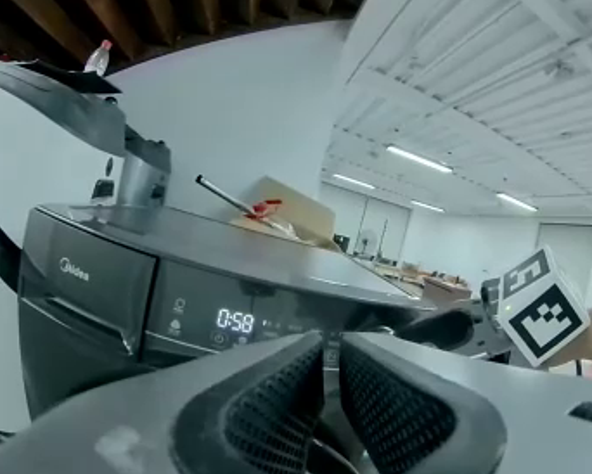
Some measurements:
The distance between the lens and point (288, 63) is 158.1 centimetres.
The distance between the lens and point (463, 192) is 442.1 centimetres.
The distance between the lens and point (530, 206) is 377.6 centimetres.
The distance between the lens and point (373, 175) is 490.0 centimetres.
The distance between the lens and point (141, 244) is 28.5 centimetres.
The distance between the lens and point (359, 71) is 224.7 centimetres.
